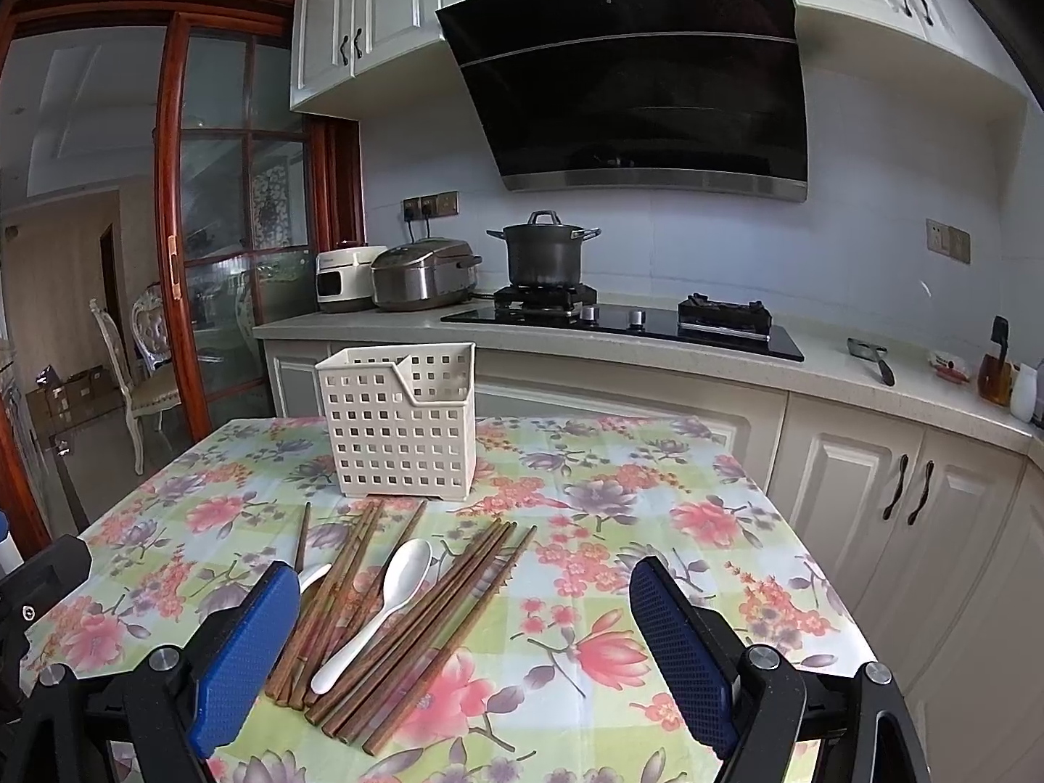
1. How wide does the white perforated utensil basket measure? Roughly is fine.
6 inches.
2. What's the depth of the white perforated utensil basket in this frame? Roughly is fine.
17 inches.
